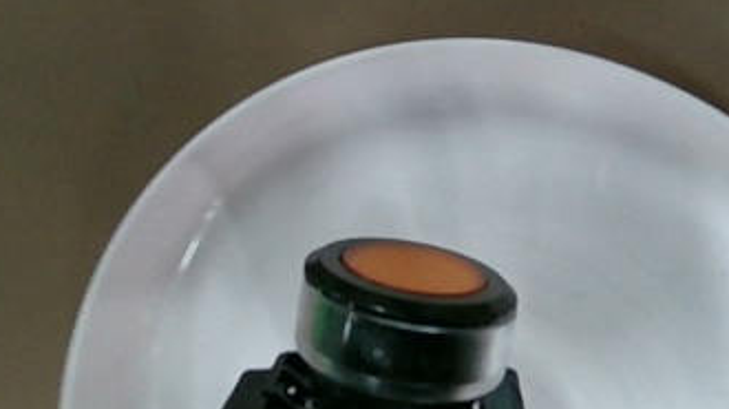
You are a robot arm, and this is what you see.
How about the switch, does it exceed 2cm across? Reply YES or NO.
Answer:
YES
